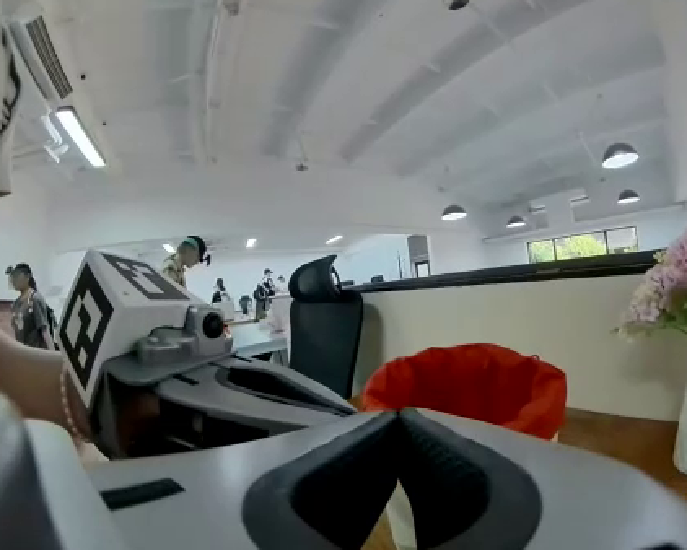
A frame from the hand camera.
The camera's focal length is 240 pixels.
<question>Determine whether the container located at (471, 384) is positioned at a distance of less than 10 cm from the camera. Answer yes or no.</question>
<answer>No.</answer>
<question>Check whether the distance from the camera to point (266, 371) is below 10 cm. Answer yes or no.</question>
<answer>No.</answer>
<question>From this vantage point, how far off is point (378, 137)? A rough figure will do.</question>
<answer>Roughly 394 cm.</answer>
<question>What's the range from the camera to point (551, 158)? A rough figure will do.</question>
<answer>Roughly 354 cm.</answer>
